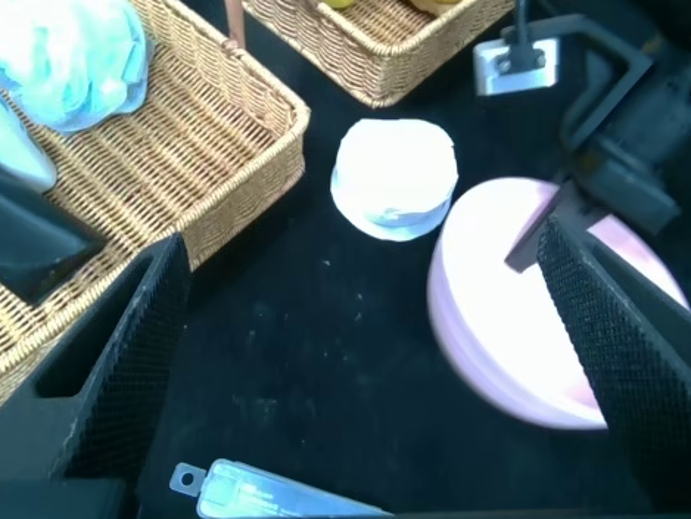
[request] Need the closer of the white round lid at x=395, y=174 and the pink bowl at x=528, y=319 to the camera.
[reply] pink bowl
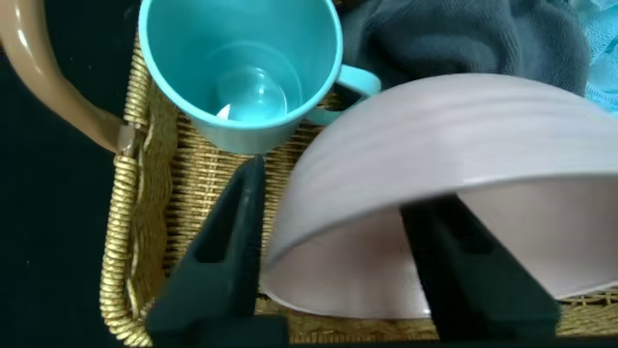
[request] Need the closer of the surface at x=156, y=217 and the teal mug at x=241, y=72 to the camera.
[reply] surface at x=156, y=217
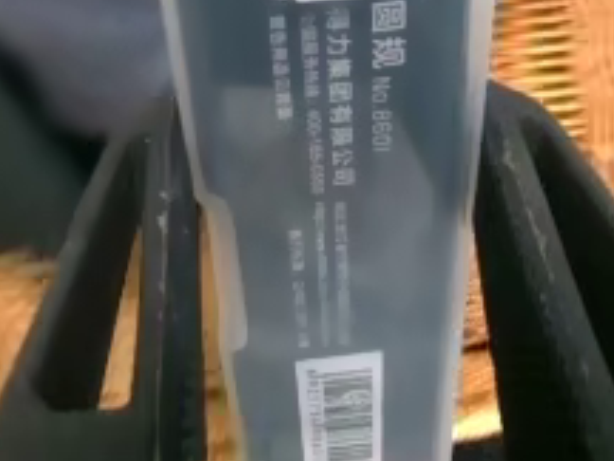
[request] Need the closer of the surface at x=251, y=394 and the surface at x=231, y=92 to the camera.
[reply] surface at x=231, y=92
